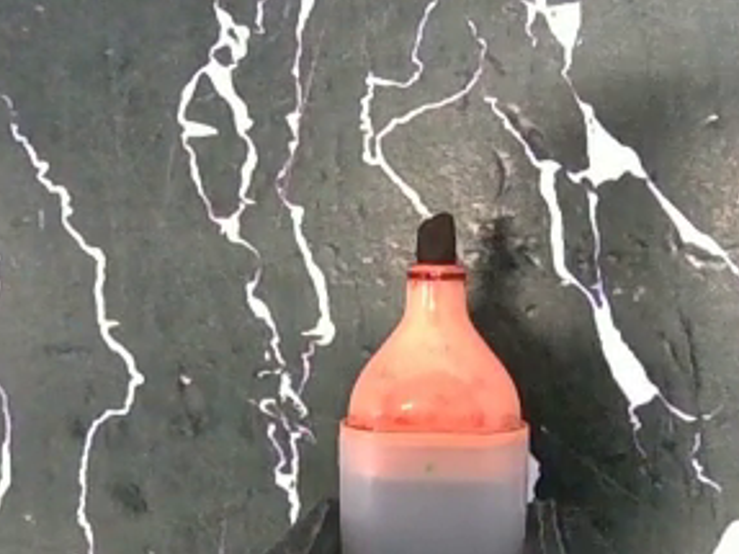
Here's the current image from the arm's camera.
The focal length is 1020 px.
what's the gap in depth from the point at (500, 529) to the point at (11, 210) 1.9 inches
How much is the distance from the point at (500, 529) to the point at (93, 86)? 3.8 inches
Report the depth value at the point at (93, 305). 6.7 inches
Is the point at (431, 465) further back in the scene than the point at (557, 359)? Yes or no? no
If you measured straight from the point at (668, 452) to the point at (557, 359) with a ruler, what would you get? 0.9 inches
